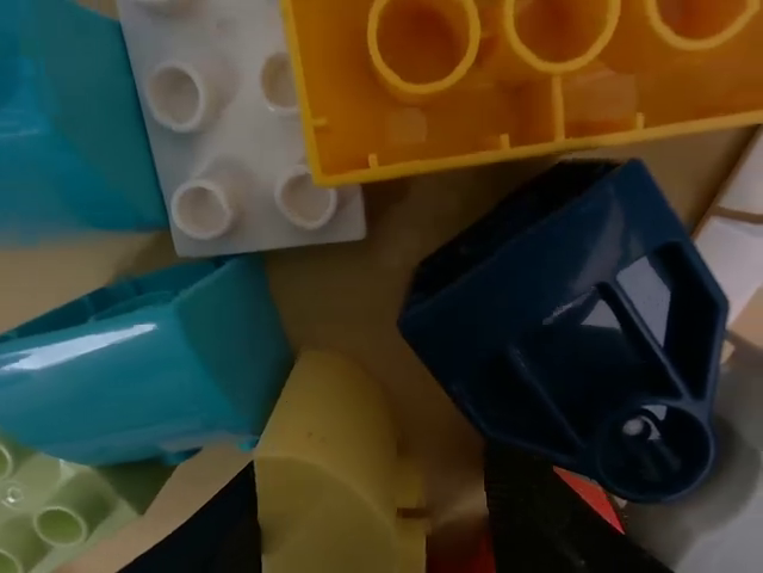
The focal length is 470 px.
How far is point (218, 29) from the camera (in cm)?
6.5
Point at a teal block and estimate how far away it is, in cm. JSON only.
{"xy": [155, 364], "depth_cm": 5.7}
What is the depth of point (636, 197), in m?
0.05
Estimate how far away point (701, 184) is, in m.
0.08
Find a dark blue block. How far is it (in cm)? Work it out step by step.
Pixel: (572, 334)
Endpoints: (481, 431), (705, 264)
Size in pixels = sqrt((705 - 481)**2 + (431 - 264)**2) = 279 px
True size ~ 3.1 cm
Distance = focal length * true size / size in pixels = 470 * 3.1 / 279 = 5.2 cm
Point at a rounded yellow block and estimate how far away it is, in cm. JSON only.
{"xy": [326, 460], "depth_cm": 6.1}
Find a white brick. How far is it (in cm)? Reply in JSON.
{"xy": [243, 143], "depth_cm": 6.8}
